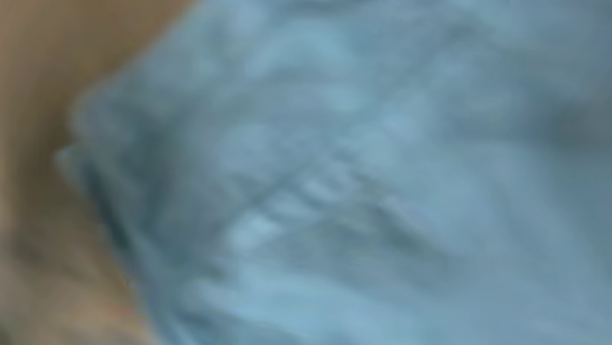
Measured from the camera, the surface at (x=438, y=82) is 27.6cm away.
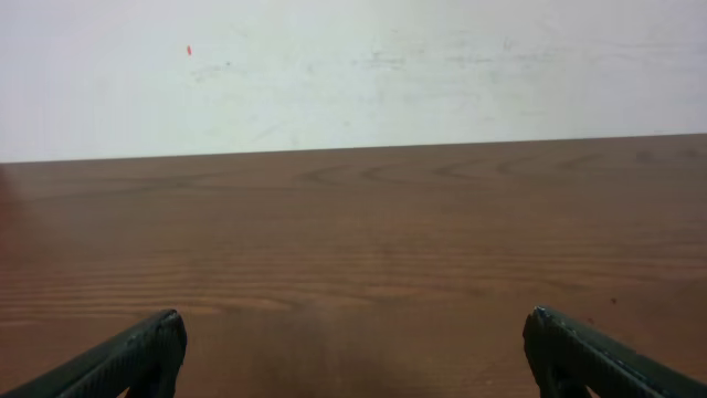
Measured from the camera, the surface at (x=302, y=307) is 31.4cm away.
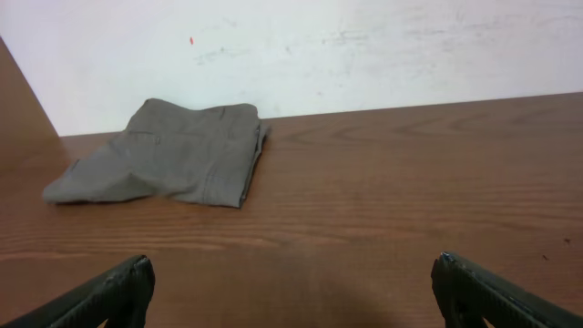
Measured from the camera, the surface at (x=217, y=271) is 29.7cm away.
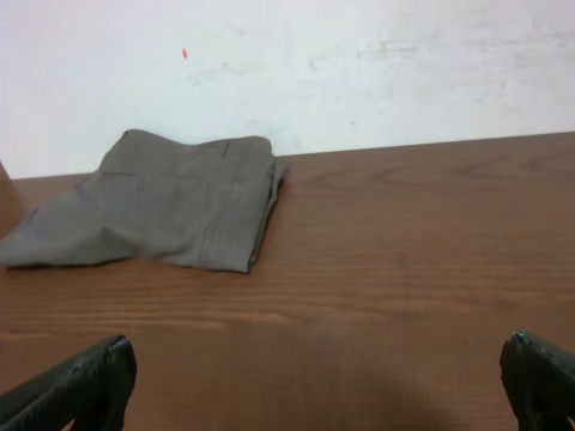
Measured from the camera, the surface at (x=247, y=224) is 40.8cm away.
